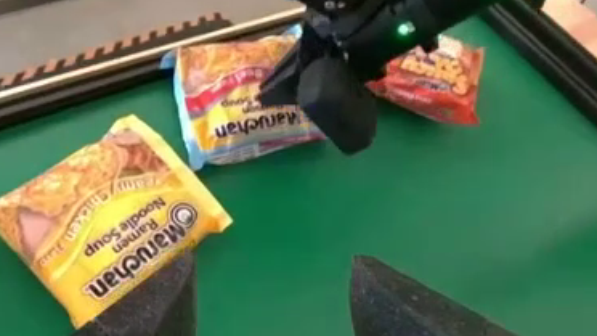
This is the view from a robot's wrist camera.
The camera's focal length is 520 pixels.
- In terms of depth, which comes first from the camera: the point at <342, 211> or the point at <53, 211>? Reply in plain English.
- Pretty sure it's the point at <53, 211>.
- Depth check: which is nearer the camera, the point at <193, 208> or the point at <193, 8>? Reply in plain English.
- I'd say the point at <193, 208>.
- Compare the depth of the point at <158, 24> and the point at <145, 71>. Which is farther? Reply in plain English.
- The point at <158, 24> is the farther one.
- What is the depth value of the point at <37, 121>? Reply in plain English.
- Close to 0.413 m.
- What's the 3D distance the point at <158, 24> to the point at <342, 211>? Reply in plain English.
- My estimate is 1.468 m.
